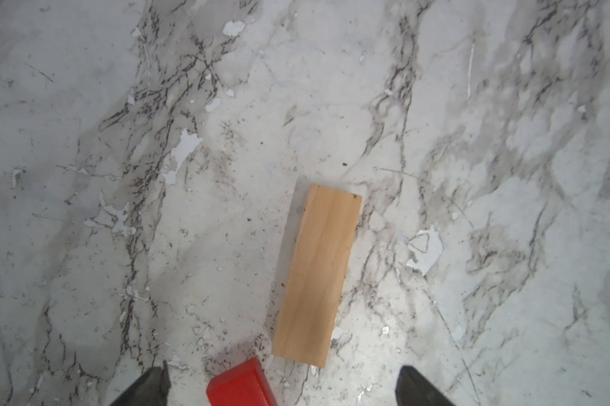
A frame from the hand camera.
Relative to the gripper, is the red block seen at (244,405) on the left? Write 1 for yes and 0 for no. 1
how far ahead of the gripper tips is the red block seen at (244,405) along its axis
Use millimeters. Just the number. 25
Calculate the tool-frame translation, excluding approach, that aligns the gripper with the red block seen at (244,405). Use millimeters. left 17, down 57
